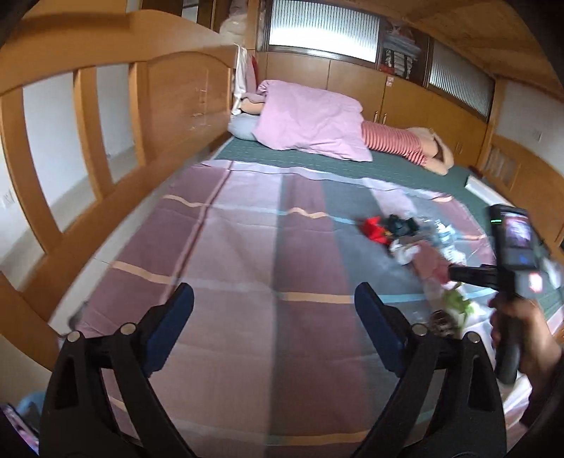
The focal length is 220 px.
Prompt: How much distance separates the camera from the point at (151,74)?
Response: Approximately 12.4 inches

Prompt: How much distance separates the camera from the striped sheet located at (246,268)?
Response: Approximately 13.0 inches

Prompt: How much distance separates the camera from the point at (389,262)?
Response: Approximately 14.2 inches

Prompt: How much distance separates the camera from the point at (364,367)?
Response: Approximately 8.3 inches

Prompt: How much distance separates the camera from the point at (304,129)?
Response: Approximately 30.1 inches

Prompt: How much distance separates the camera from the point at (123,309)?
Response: Approximately 9.2 inches

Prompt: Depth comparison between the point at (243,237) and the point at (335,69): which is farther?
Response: The point at (335,69)

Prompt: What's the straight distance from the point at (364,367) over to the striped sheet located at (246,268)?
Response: Approximately 8.9 inches

